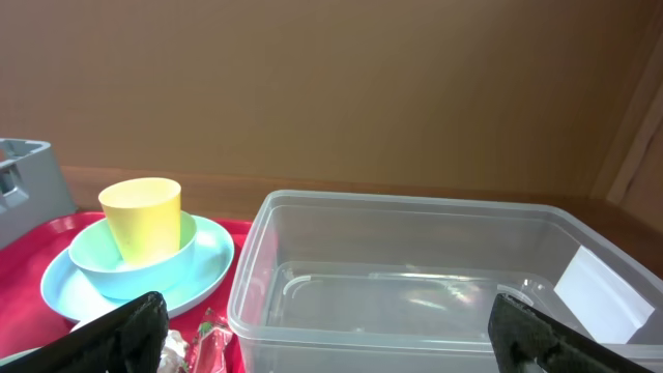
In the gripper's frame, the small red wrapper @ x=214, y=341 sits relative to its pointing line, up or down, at 16 centimeters down.
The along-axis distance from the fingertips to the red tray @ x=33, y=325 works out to 15 centimeters.
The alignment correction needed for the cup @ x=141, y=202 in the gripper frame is 19 centimeters to the left and 8 centimeters down.
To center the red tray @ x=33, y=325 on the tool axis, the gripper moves 26 centimeters to the left and 17 centimeters down.
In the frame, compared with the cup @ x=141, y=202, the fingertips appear lower.
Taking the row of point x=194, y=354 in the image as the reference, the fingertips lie above it.
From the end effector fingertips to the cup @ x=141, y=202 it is 30 centimeters.
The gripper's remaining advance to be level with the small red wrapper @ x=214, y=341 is 13 centimeters.
